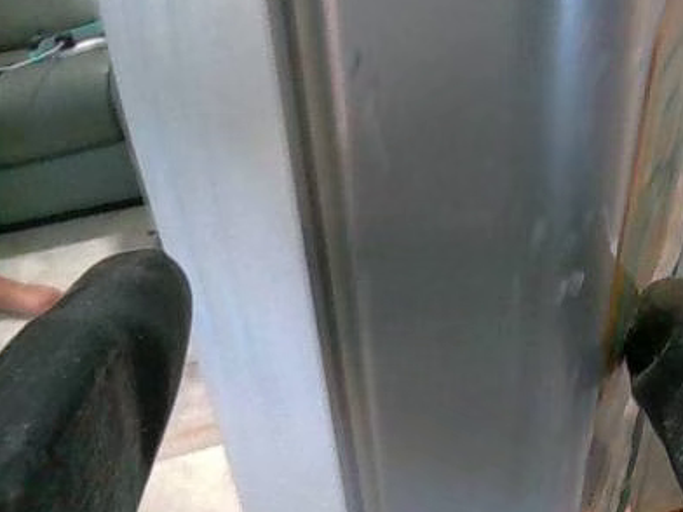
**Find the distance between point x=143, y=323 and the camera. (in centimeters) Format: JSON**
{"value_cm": 8.0}

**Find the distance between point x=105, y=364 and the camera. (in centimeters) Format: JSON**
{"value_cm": 7.1}

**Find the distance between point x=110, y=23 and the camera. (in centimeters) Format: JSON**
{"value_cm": 13.6}

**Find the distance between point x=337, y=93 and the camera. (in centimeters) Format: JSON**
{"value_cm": 8.0}

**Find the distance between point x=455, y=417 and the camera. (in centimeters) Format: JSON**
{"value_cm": 9.9}

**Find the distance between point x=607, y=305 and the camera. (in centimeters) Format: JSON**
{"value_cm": 9.0}

